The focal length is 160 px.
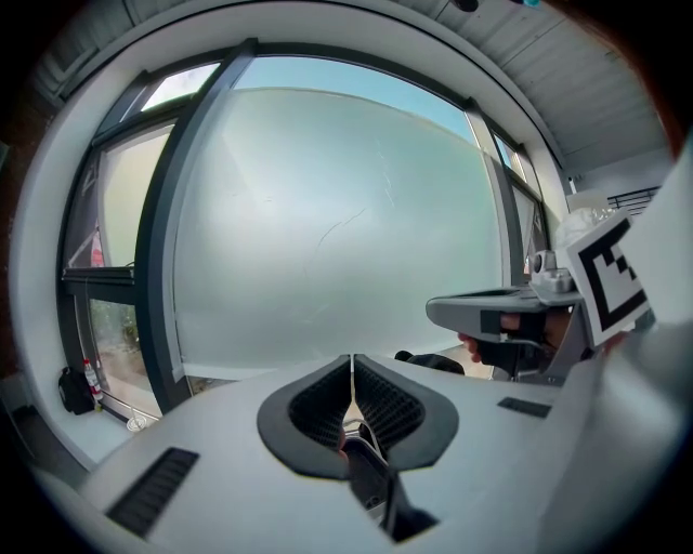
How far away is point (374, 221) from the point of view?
581mm

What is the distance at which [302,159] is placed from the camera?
1.711ft

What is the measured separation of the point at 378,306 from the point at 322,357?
0.872ft

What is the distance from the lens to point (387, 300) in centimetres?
58.6

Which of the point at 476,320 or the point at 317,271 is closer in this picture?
the point at 476,320

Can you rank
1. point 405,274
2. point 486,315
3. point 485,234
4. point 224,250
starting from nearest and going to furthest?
point 486,315 < point 224,250 < point 405,274 < point 485,234

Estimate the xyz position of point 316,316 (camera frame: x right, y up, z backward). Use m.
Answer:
(-0.101, -0.135, -0.523)

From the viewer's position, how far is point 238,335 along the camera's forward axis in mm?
464

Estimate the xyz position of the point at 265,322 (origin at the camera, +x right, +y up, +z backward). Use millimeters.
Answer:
(-263, -153, -486)

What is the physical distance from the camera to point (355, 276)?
0.558 m

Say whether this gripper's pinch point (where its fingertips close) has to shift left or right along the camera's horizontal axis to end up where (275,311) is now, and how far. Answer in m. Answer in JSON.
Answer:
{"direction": "left", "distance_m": 0.238}

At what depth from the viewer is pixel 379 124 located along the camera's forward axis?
23.78 inches

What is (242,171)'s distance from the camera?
18.44 inches

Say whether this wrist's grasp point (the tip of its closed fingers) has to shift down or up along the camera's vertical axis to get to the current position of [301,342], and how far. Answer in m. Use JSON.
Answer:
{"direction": "down", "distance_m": 0.169}

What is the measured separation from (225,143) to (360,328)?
34.78 inches

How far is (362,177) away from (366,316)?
520mm

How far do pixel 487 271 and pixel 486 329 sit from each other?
37.26 inches

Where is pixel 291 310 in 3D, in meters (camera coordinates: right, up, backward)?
(-0.179, -0.111, -0.505)

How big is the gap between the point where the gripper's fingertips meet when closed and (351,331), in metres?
0.462

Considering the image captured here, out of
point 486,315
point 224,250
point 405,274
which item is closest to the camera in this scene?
point 486,315

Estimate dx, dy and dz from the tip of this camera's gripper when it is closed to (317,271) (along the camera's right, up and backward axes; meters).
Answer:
(-0.105, 0.068, -0.418)

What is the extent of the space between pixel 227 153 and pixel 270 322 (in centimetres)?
65.3

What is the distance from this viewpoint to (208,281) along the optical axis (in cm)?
44.4

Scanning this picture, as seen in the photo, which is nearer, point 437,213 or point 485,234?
point 437,213

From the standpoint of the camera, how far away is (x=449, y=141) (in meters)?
0.716

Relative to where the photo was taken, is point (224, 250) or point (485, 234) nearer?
point (224, 250)

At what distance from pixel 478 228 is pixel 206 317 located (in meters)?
1.278
